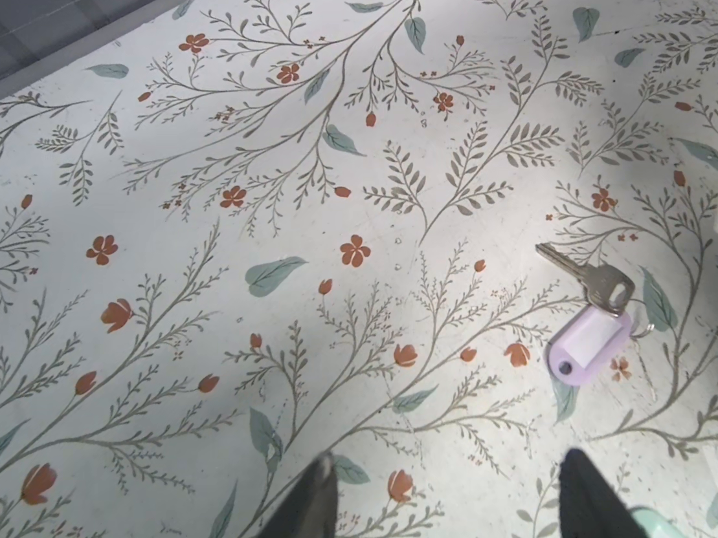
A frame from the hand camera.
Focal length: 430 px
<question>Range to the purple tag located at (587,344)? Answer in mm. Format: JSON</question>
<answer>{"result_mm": 199}</answer>
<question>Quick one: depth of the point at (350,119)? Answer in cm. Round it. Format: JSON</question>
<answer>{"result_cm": 28}</answer>
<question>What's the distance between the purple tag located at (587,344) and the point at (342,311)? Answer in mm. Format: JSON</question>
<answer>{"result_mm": 124}</answer>
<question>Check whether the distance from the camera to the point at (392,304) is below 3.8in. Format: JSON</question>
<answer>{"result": false}</answer>
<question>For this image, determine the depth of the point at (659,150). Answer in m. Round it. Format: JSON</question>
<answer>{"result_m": 0.23}</answer>
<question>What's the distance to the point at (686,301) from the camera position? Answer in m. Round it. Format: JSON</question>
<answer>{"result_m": 0.20}</answer>
